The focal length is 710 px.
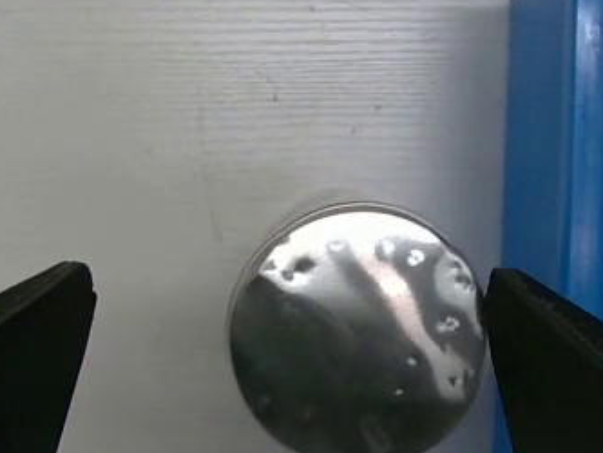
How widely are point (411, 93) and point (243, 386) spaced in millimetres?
179

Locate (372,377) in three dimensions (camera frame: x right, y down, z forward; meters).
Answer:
(0.015, 0.032, 0.154)

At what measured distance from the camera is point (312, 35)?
0.30m

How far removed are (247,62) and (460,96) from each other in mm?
91

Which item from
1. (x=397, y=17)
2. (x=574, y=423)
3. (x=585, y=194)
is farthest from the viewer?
(x=397, y=17)

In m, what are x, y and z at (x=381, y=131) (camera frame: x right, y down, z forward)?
(0.034, -0.040, 0.300)

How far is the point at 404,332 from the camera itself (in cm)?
15.3

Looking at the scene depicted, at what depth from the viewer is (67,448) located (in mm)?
312

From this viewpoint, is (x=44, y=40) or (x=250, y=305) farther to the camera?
(x=44, y=40)

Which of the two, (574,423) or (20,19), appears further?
(20,19)

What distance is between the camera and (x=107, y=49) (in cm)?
30.0

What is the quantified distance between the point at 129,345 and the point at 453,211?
0.15m

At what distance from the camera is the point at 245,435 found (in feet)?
1.02

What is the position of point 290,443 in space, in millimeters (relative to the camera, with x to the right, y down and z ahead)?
(-2, 47, 157)

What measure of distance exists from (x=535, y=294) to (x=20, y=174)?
0.24 metres

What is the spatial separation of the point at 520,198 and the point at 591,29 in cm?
9.5

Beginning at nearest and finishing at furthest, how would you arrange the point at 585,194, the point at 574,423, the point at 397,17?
the point at 574,423 → the point at 585,194 → the point at 397,17

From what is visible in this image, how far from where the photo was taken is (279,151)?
0.988 ft

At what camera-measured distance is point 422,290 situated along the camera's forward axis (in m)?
0.15

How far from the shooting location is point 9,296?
0.12 m

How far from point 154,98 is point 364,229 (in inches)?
6.88

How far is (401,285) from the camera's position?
0.502 ft
